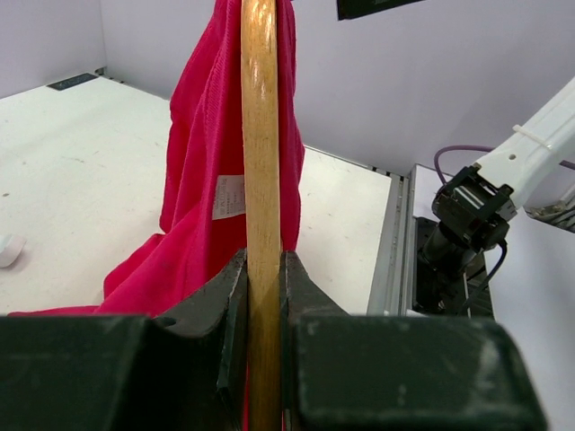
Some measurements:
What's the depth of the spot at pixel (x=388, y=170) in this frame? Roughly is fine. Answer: 76 cm.
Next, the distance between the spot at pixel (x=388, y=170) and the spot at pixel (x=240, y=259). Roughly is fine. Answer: 68 cm.
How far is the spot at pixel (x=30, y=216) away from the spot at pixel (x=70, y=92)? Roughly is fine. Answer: 37 cm.
